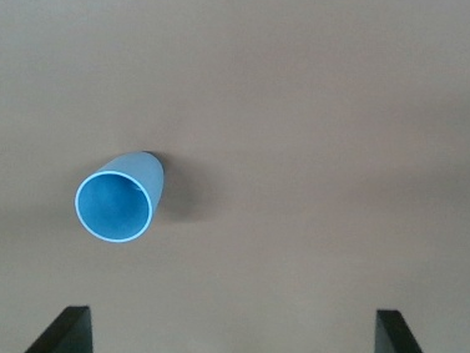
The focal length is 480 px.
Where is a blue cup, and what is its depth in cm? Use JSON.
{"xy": [119, 198], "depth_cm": 55.2}
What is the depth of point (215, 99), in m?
0.554
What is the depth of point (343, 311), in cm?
63.1
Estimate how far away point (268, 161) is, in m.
0.574
